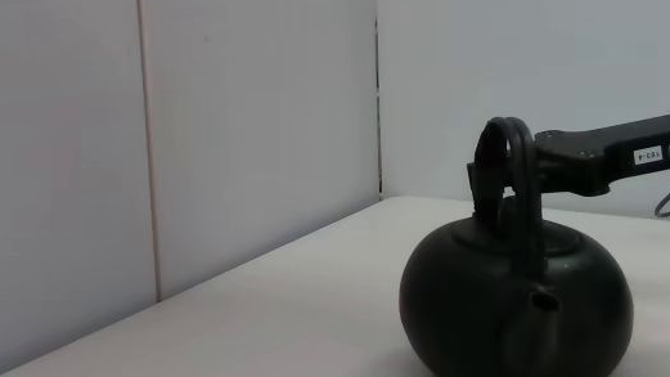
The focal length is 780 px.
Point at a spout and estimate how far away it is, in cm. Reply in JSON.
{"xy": [531, 336], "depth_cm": 41.6}
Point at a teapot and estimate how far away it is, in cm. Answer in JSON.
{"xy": [517, 306], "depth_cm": 41.5}
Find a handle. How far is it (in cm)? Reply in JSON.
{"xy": [506, 139], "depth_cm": 44.4}
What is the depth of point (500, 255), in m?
0.429
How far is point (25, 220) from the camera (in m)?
0.533
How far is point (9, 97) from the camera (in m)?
0.517
